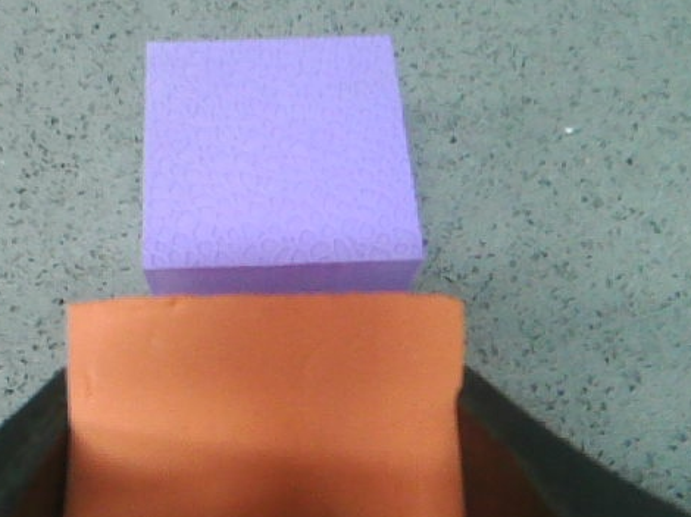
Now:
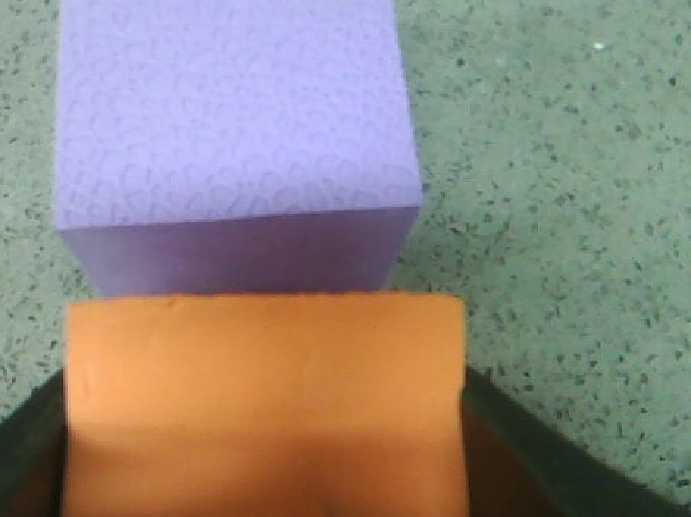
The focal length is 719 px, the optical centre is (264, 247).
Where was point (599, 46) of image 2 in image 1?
[568, 130]
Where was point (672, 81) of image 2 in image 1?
[629, 161]
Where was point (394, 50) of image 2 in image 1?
[402, 140]
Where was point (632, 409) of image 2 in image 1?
[593, 431]
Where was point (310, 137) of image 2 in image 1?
[338, 204]
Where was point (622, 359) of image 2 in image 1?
[585, 390]
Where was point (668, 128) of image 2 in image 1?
[625, 200]
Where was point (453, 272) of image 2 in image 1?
hidden
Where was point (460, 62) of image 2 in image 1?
[453, 140]
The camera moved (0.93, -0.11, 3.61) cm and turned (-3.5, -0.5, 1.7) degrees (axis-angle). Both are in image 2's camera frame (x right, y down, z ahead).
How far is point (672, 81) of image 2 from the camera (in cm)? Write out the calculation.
Match in image 1: (629, 161)
Lens distortion: small
With the camera's turn undone = (629, 161) rotated by (3.5, 0.5, -1.7) degrees = (637, 104)
Parallax in x = 637 - 672 = -35 px
Pixels from centre = 637 - 264 = 373 px
Depth = (focal length * move right - pixels from centre * move ahead) / parallax = (719 * 0.93 - 373 * 3.61) / (-35) = (668.67 - 1346.53) / (-35) = -677.86 / (-35) = 19.4 cm
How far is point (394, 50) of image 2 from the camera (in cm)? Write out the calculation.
Match in image 1: (402, 140)
Lens distortion: small
With the camera's turn undone = (402, 140) rotated by (3.5, 0.5, -1.7) degrees = (406, 90)
Parallax in y = 90 - 50 = 40 px
Pixels from centre = 90 - 247 = -157 px
Depth = (focal length * move down - pixels from centre * move ahead) / parallax = (719 * (-0.11) - (-157) * 3.61) / 40 = (-79.09 - (-566.77)) / 40 = 487.68 / 40 = 12.2 cm
